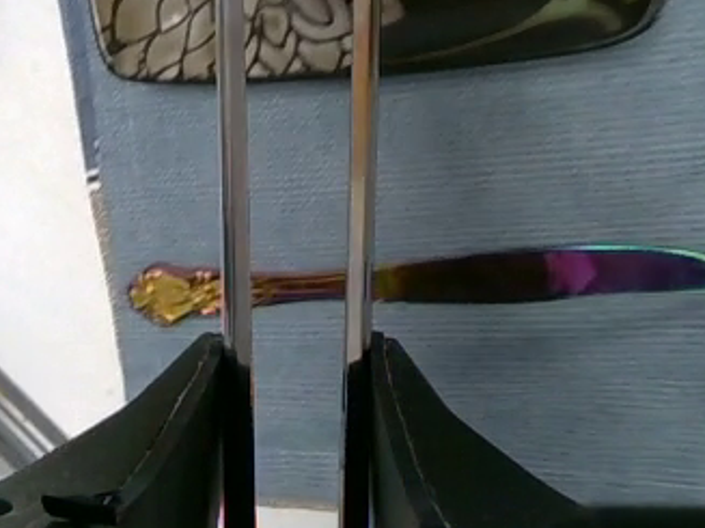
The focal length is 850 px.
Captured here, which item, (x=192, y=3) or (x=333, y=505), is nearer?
(x=192, y=3)

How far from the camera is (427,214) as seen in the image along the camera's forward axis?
0.298 metres

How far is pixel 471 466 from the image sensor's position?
88 mm

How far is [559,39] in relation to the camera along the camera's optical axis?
0.814ft

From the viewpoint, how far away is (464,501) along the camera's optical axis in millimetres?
78

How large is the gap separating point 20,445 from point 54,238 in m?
0.110

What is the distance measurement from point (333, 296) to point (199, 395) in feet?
0.686

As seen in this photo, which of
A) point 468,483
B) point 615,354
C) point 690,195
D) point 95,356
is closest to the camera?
point 468,483

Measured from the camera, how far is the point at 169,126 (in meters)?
0.324

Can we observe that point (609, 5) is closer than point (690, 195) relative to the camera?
Yes

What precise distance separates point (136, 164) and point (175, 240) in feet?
0.110

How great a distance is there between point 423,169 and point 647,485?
0.135 metres

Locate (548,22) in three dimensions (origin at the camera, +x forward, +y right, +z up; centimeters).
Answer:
(25.0, 5.8, 7.2)

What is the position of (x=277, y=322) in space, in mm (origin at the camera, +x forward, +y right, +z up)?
(330, -30, -23)

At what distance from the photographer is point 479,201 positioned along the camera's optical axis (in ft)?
0.952

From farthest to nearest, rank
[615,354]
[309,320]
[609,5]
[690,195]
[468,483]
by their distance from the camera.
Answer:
[309,320], [615,354], [690,195], [609,5], [468,483]

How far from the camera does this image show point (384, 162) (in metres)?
0.298

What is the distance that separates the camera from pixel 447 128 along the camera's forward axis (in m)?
0.287

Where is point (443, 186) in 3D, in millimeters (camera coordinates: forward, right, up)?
(293, 31, 27)

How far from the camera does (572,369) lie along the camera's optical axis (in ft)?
0.965

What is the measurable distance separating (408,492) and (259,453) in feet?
0.907

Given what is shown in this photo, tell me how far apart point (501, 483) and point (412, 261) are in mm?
223

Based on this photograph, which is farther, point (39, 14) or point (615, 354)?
point (39, 14)
